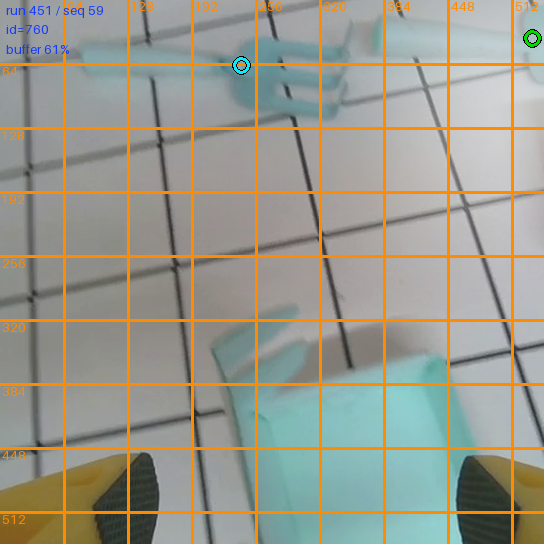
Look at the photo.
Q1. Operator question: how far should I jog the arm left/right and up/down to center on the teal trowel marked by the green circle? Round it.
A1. right 17 cm and up 8 cm

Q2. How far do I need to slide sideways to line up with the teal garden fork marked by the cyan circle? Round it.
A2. left 5 cm

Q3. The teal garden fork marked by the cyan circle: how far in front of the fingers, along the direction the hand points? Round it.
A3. about 34 cm

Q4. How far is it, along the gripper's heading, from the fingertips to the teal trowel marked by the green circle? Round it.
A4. about 34 cm

